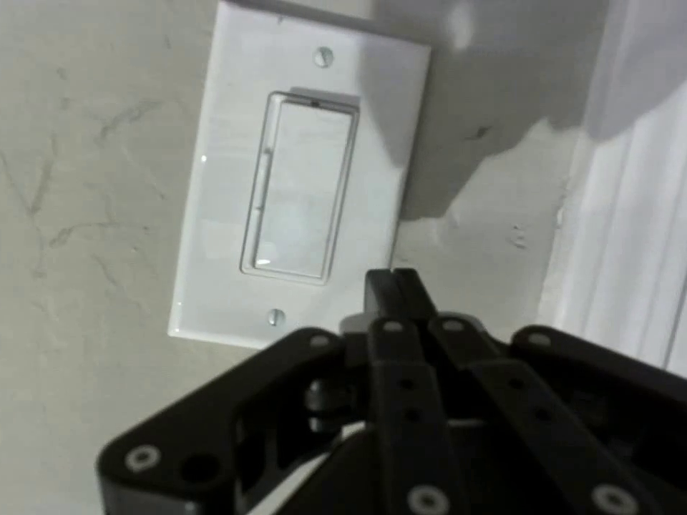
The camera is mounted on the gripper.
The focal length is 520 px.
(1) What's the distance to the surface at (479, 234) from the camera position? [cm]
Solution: About 21.2 centimeters
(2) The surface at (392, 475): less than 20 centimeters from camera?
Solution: Yes
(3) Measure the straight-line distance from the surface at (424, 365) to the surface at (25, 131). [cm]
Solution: About 16.1 centimeters
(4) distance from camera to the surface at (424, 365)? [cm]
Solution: About 10.6 centimeters
